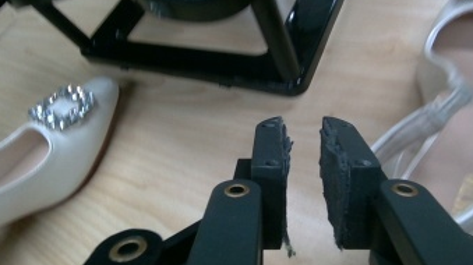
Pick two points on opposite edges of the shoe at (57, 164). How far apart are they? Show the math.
True size ≈ 7.1 cm
Endpoints: (21, 126), (78, 187)
Size in pixels = √((78 - 21)² + (187 - 126)²) = 83 px
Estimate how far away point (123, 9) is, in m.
0.351
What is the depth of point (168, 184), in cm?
22.9
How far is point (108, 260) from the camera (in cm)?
5.4
